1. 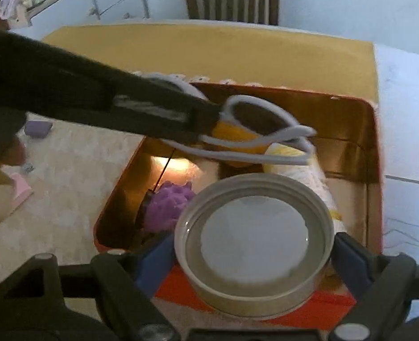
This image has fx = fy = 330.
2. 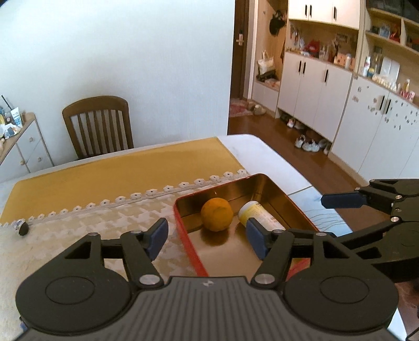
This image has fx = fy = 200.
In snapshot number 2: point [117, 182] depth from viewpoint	0.415 m
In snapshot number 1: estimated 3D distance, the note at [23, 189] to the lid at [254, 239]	0.295 m
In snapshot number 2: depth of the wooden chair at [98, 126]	0.986 m
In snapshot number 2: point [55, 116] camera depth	0.856 m
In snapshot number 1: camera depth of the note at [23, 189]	0.325 m
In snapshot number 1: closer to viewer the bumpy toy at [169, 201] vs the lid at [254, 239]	the lid
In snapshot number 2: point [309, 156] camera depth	1.858 m
